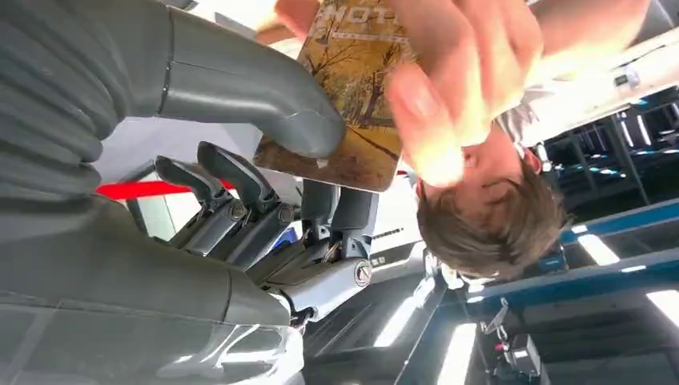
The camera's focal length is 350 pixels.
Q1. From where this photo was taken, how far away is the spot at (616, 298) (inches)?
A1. Roughly 116.5 in.

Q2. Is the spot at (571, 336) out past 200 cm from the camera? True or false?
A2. True.

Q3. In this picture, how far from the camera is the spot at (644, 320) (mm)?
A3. Roughly 2706 mm.

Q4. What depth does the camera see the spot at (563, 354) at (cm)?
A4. Roughly 274.7 cm.

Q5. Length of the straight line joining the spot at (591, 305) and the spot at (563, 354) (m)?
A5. Roughly 0.588 m.

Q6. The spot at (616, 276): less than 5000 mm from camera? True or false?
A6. True.

